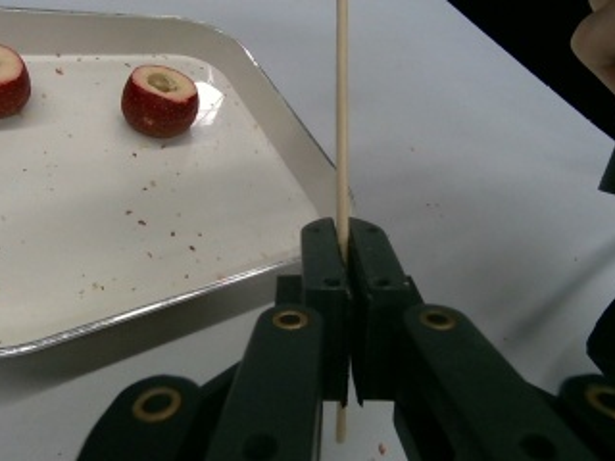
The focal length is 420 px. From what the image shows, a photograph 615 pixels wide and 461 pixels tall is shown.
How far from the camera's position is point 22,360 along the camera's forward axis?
113 mm

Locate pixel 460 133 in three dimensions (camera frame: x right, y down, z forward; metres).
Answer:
(0.103, -0.065, 0.283)

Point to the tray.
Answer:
[81, 325]

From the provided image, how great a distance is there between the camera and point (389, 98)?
278 millimetres

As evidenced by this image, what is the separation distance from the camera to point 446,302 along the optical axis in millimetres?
184

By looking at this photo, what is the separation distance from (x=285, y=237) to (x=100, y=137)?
3.34 inches

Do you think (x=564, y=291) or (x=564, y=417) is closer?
(x=564, y=417)

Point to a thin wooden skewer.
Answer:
[343, 145]

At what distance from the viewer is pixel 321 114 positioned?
0.239 m

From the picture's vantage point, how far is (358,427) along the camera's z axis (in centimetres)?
13.4

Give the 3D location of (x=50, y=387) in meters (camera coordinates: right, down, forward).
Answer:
(-0.070, 0.043, 0.111)

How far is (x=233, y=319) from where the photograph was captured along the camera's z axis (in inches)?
5.63

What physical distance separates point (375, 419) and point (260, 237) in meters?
0.077

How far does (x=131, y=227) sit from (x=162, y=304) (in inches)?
1.61

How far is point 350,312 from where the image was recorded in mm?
79

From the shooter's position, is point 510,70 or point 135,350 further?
point 510,70

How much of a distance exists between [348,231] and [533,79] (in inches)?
15.67

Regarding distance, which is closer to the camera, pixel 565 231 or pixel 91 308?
pixel 91 308

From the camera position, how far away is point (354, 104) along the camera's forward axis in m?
0.258
